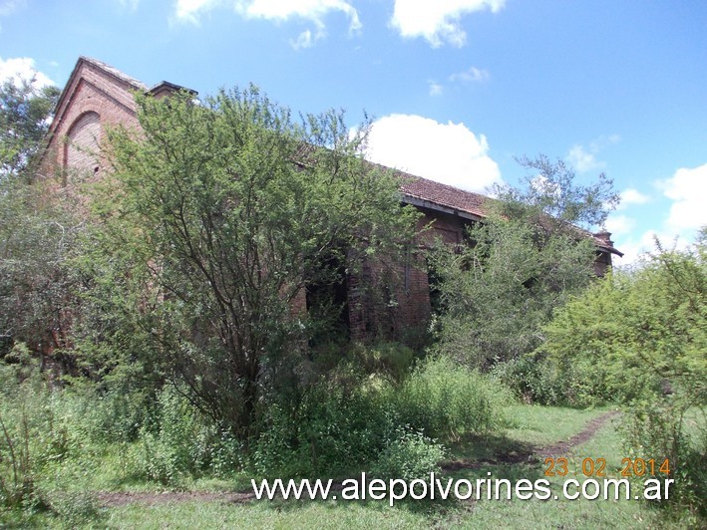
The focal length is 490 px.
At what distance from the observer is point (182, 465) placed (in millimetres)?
6611

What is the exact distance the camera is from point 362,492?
571cm

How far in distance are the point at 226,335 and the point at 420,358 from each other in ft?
21.5

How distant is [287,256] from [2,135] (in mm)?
16136

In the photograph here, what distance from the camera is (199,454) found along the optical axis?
6.77m

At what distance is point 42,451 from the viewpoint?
6.17 meters

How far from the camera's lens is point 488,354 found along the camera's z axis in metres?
12.0

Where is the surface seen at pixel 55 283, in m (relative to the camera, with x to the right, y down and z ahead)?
(-6.62, 0.41, 10.88)

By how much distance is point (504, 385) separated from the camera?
1133 centimetres

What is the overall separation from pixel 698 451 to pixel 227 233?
19.4 feet

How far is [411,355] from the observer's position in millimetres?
11634

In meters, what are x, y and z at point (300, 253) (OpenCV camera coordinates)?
(-0.75, -0.16, 6.98)

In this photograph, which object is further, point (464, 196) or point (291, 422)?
point (464, 196)

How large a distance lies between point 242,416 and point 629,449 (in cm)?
492

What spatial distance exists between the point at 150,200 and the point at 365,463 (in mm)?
4530

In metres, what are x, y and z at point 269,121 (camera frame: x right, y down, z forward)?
(-1.25, -2.16, 7.34)

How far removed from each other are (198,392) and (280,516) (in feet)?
8.15

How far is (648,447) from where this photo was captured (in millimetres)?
4987

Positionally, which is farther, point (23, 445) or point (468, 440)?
point (468, 440)

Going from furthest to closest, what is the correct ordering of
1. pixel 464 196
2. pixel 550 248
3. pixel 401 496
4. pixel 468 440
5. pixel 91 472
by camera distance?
pixel 464 196 → pixel 550 248 → pixel 468 440 → pixel 91 472 → pixel 401 496

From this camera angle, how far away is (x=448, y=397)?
26.4 ft

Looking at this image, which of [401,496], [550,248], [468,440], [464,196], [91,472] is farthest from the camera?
[464,196]

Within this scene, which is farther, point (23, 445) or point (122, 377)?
point (122, 377)
